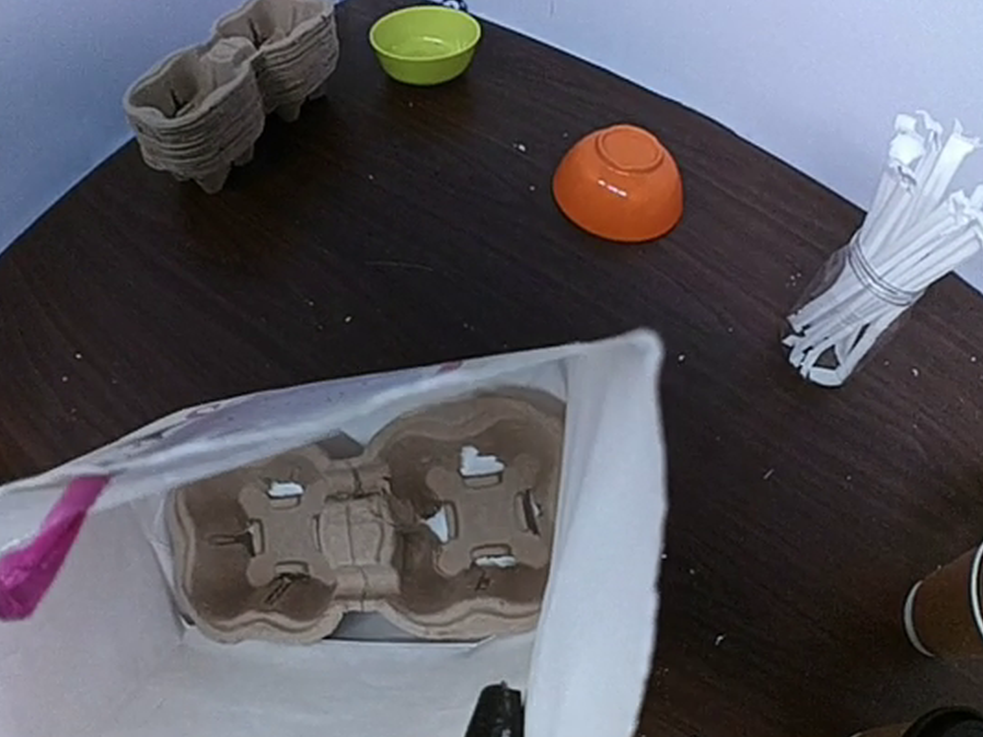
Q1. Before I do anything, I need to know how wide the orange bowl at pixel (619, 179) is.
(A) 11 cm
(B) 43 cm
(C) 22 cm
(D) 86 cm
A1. A

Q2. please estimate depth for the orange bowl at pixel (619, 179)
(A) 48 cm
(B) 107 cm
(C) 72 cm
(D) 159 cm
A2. A

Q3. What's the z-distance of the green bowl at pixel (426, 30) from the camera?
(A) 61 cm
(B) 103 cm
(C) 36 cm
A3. A

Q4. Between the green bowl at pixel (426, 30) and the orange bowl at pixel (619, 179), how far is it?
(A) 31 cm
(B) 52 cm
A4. A

